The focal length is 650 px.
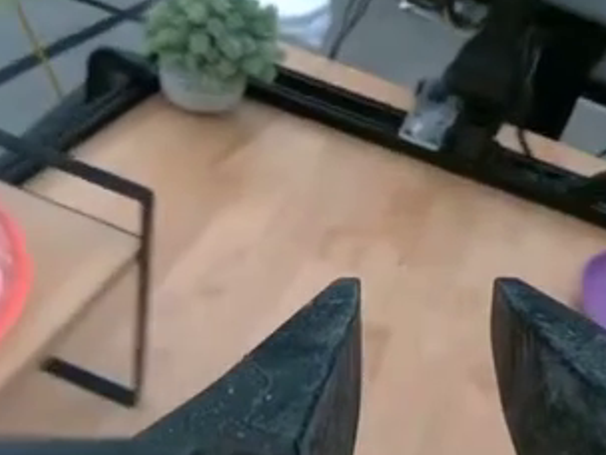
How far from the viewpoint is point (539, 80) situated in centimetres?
101.0

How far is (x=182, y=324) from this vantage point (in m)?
0.51

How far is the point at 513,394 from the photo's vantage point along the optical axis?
0.304 feet

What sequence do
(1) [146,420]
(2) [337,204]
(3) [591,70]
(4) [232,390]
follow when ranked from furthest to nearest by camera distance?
(3) [591,70], (2) [337,204], (1) [146,420], (4) [232,390]

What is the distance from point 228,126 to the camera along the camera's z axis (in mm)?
744

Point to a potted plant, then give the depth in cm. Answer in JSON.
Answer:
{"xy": [210, 38], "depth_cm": 66.8}

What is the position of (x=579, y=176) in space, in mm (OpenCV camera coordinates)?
(344, -63, 768)

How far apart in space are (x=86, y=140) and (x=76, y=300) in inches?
15.19

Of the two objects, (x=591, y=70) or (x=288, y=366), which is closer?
(x=288, y=366)

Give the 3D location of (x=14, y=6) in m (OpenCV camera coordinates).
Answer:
(-1.165, -0.901, 2.731)

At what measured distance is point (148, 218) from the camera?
0.35m

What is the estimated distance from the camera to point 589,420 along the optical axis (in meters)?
0.07

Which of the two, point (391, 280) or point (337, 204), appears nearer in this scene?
point (391, 280)

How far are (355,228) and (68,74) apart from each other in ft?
6.77

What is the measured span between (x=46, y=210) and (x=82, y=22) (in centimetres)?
266.2

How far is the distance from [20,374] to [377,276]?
35.8 centimetres

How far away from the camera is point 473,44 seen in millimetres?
679

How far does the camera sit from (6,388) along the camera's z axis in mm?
283
